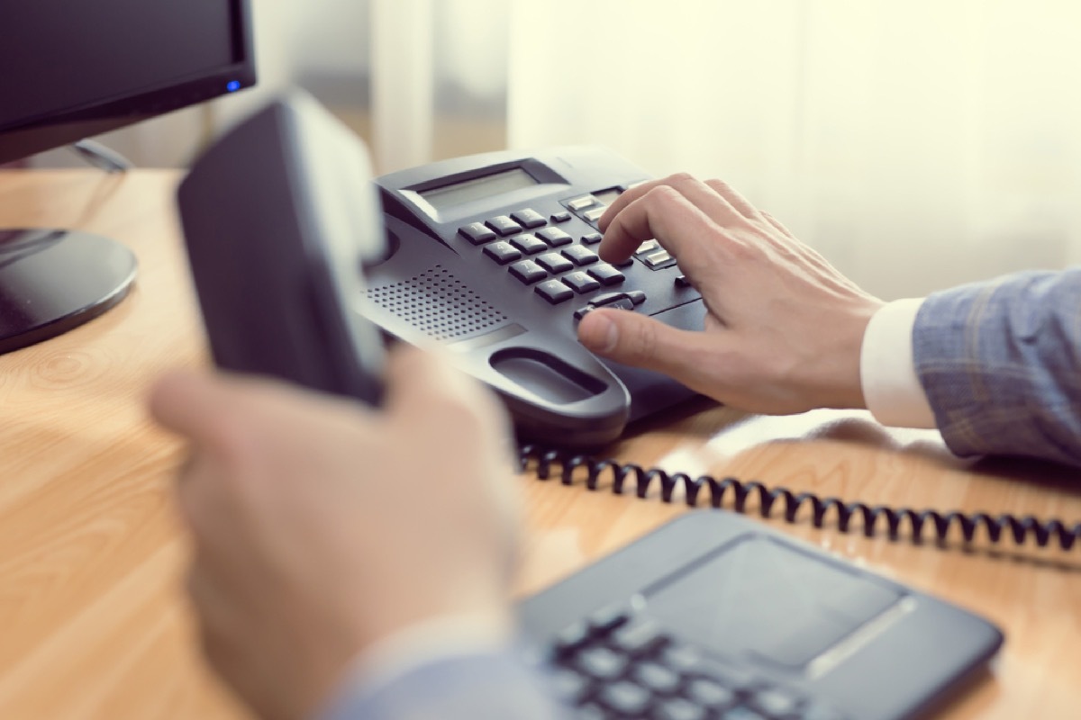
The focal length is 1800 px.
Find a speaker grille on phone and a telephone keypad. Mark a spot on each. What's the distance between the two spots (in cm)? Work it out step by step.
Speaker grille on phone: pixel (438, 304), depth ≈ 98.0 cm
Telephone keypad: pixel (562, 256), depth ≈ 102.4 cm
Gap across the image ≈ 7.4 cm
Depth gap = 102.4 − 98.0 = 4.4 cm
Total distance = √(gap across the image² + depth gap²) = √(7.4² + 4.4²) = 8.6 cm
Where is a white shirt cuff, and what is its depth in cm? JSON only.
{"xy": [893, 368], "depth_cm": 94.2}
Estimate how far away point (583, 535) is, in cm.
83.8
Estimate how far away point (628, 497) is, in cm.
88.0
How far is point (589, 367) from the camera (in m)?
0.950
